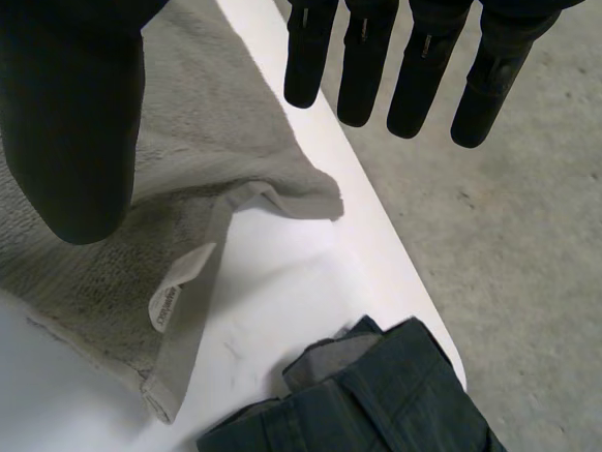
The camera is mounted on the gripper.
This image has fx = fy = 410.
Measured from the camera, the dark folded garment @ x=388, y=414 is 21.4 cm away.
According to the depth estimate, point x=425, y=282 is 59.7 cm from the camera.
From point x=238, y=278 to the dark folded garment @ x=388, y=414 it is 13.4 cm.
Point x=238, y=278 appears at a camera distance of 29.1 cm.
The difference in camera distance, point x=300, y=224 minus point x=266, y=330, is 9.9 cm.
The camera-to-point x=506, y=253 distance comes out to 53.5 cm.
